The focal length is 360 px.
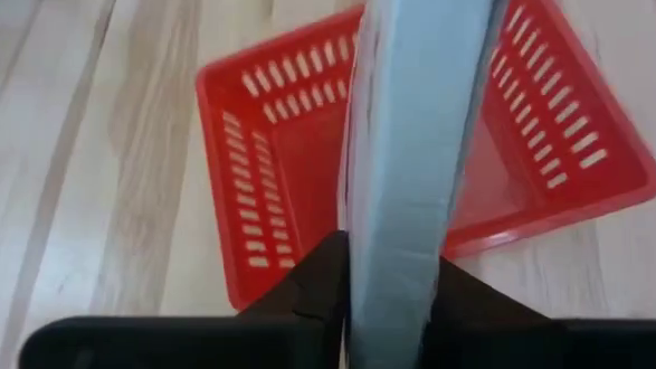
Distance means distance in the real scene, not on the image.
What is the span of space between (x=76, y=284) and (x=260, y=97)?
157 mm

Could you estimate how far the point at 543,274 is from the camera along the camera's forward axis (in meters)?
0.164

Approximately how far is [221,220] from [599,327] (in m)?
0.131

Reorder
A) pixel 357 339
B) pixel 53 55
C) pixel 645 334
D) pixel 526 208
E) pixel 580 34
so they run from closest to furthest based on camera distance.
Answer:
1. pixel 645 334
2. pixel 357 339
3. pixel 526 208
4. pixel 580 34
5. pixel 53 55

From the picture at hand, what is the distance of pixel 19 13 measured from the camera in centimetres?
30.2

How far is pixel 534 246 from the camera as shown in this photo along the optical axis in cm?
16.8

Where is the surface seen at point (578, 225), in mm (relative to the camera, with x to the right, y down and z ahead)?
(117, 19, 167)

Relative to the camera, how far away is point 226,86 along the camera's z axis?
0.179 metres

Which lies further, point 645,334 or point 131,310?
point 131,310

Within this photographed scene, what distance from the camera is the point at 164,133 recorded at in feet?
0.765

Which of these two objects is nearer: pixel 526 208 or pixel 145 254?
pixel 526 208

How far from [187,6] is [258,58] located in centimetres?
13.0

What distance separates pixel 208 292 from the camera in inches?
7.75

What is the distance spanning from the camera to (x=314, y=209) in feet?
0.636

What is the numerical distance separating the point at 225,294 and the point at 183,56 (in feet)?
0.535

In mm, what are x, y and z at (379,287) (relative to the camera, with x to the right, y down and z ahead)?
(9, 17, 60)

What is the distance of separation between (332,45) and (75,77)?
20.6 cm

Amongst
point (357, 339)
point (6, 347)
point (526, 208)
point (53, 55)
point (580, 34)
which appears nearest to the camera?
point (357, 339)

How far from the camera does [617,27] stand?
0.620 ft

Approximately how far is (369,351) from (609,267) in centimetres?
15.1

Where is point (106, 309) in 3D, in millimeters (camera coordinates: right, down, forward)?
(-126, 71, 207)

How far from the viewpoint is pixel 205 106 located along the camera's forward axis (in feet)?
0.536
